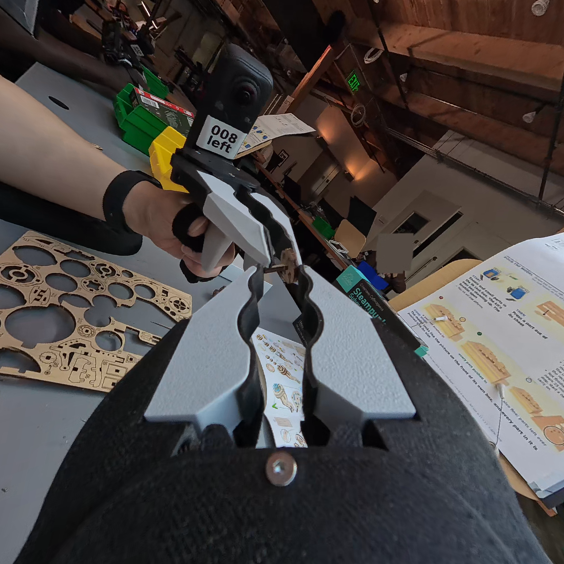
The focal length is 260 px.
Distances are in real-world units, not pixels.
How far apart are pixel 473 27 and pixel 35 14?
14.596 feet

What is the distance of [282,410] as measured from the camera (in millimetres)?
320

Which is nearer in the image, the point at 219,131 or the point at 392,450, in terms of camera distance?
the point at 392,450

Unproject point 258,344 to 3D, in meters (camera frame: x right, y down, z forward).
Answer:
(-0.035, 0.097, 0.387)

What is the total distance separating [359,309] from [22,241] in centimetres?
32.4

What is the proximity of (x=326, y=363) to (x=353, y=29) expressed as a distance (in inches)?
247.91

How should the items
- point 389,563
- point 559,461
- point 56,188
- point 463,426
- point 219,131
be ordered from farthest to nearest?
1. point 559,461
2. point 56,188
3. point 219,131
4. point 463,426
5. point 389,563

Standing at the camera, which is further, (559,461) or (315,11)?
(315,11)

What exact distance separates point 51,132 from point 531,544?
1.298ft

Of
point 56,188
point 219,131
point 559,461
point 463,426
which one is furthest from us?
point 559,461

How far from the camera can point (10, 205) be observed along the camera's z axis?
26.2 cm

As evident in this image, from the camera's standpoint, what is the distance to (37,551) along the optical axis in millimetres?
42

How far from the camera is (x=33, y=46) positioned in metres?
0.656

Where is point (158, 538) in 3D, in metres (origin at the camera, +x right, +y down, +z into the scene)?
(-0.020, 0.042, 0.041)

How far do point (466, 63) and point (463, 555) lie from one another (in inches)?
179.75

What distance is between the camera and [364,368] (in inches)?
2.92

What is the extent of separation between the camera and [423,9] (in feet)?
11.125

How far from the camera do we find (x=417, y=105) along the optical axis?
4.770m

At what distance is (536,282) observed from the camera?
43.4cm

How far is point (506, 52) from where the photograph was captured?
280.6 centimetres

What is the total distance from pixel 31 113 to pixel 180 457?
14.24 inches

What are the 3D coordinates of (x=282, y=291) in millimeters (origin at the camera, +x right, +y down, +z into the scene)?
(1, 26, 641)

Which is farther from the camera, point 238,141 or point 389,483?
point 238,141
